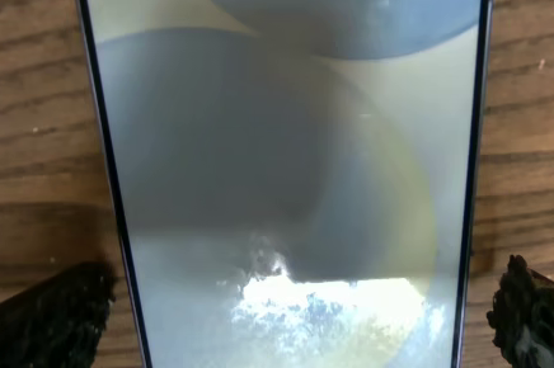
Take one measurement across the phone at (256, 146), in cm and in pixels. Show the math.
Real span ≈ 7.5 cm
Endpoints: (103, 146), (477, 146)
Apparent span = 477 − 103 = 374 px
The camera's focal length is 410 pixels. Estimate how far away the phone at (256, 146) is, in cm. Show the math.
Distance from the camera = focal length × real span ÷ apparent span = 410 × 7.5 ÷ 374 = 8.2 cm
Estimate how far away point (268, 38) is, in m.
0.075
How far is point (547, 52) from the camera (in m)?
0.089
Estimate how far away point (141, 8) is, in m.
0.073
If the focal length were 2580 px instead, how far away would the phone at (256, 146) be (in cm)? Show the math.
Distance from the camera = focal length × real span ÷ apparent span = 2580 × 7.5 ÷ 374 = 51.7 cm
